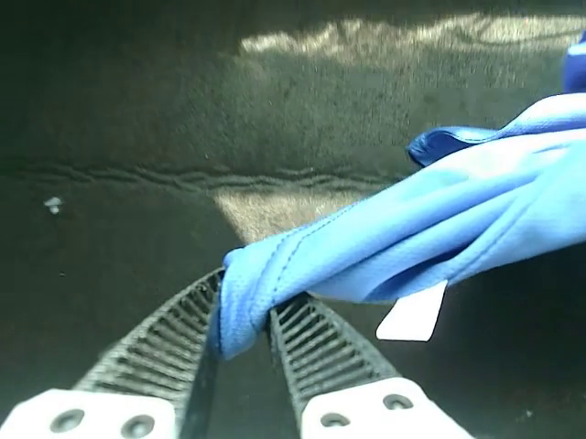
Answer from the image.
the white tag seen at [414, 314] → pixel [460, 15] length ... 19.1 centimetres
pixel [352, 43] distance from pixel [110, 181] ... 19.1 centimetres
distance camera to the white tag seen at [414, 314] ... 25.7 centimetres
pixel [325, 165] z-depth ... 27.5 centimetres
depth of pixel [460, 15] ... 26.6 centimetres
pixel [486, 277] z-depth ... 25.3 centimetres
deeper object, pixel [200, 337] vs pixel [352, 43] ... Pixel [352, 43]
